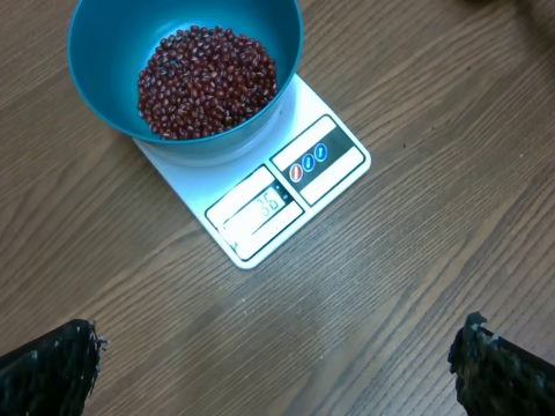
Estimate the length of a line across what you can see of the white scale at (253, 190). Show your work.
Physical span ~ 15.2 cm
Edge pixels: (190, 208), (320, 99)
Span in pixels = sqrt((320 - 190)**2 + (208 - 99)**2) = 170 px
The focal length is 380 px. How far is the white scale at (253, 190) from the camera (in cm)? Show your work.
Depth = focal length * physical span / span in pixels = 380 * 15.2 / 170 = 34.0 cm
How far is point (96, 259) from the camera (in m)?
0.335
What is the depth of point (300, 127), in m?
0.335
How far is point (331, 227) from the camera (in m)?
0.337
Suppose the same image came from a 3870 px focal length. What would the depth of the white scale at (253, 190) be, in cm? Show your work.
Depth = focal length * physical span / span in pixels = 3870 * 15.2 / 170 = 346.0 cm
